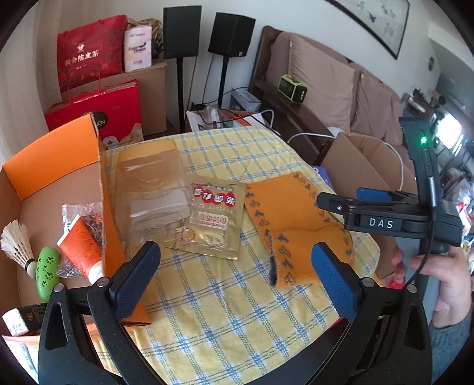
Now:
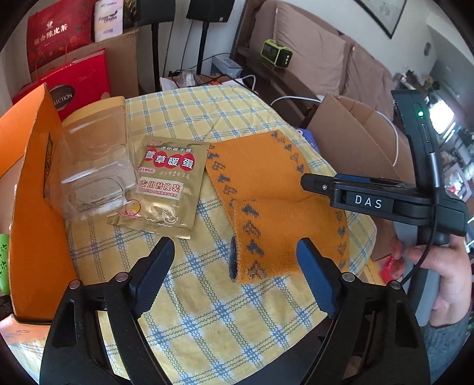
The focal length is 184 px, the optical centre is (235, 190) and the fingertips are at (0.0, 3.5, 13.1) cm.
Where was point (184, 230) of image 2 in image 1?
[231, 253]
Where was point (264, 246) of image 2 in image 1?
[293, 263]
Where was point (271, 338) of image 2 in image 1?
[296, 333]
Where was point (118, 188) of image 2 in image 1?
[174, 219]
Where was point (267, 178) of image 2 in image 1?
[293, 213]
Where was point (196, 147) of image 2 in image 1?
[235, 187]
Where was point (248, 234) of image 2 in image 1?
[282, 254]
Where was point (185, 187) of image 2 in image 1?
[230, 220]
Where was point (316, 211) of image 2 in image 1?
[329, 237]
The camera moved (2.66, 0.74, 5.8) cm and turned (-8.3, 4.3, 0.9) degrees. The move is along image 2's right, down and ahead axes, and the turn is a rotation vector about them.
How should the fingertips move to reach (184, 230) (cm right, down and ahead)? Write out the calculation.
Match in image 1: (231, 253)
Lens distortion: too large to triangulate
Depth by eye ≈ 15.6 cm
Right of the camera ≈ -4.6 cm
Down from the camera ≈ 3.5 cm
Offset = (right, down, depth) - fingertips = (-4.6, 3.5, 15.6) - (0.0, 3.5, 13.1) = (-4.6, 0.0, 2.5) cm
Between the fingers? no
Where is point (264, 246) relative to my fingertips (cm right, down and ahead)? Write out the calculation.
Match in image 1: (293, 263)
Lens distortion: too large to triangulate
Depth by eye ≈ 12.7 cm
Right of the camera ≈ 2.1 cm
Down from the camera ≈ 4.1 cm
Offset = (right, down, depth) - fingertips = (2.1, 4.1, 12.7) - (0.0, 3.5, 13.1) = (2.1, 0.6, -0.4) cm
Between the fingers? maybe
